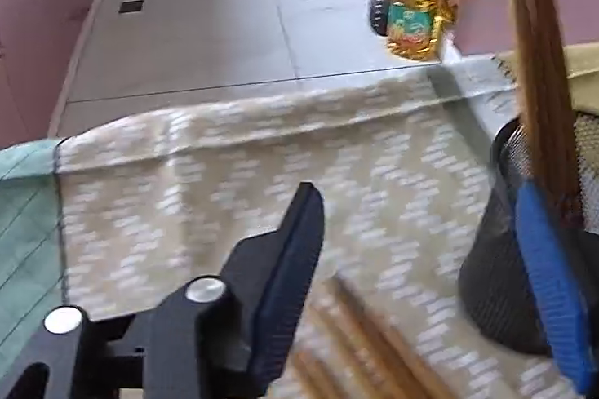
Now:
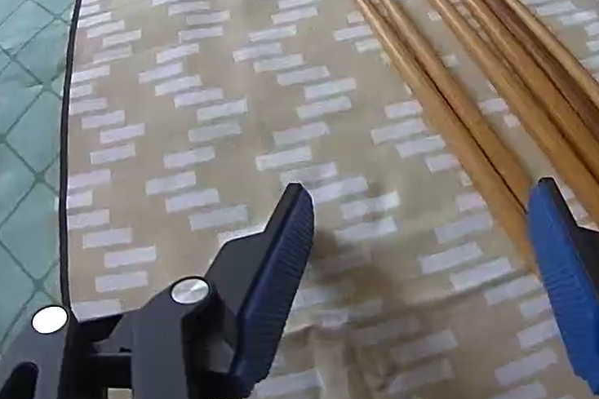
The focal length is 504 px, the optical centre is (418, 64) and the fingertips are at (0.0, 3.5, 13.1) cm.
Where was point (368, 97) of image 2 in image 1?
out of view
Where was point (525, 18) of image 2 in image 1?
[417, 370]
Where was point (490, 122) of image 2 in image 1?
out of view
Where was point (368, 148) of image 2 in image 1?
out of view
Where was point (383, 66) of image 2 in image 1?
out of view
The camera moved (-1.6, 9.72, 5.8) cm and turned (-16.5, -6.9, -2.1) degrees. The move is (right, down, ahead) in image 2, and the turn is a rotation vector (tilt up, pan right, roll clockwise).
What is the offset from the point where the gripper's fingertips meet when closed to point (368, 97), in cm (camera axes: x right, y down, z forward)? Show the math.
In image 1: out of view, so can't triangulate
Depth by eye ≈ 15.5 cm
Right of the camera = (x - centre x) · depth / focal length = (368 - 418) · 15.5 / 504 = -1.5 cm
Down from the camera = (y - centre y) · depth / focal length = (97 - 64) · 15.5 / 504 = 1.0 cm
Offset = (right, down, depth) - fingertips = (-1.5, 1.0, 15.5) - (0.0, 3.5, 13.1) = (-1.5, -2.5, 2.4) cm
Between the fingers? no
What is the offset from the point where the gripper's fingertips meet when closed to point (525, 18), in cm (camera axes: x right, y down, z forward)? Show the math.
In image 1: (417, 370)
Lens distortion: too large to triangulate
Depth by eye ≈ 18.1 cm
Right of the camera = (x - centre x) · depth / focal length = (525 - 418) · 18.1 / 504 = 3.8 cm
Down from the camera = (y - centre y) · depth / focal length = (18 - 64) · 18.1 / 504 = -1.7 cm
Offset = (right, down, depth) - fingertips = (3.8, -1.7, 18.1) - (0.0, 3.5, 13.1) = (3.8, -5.2, 5.0) cm
Between the fingers? no
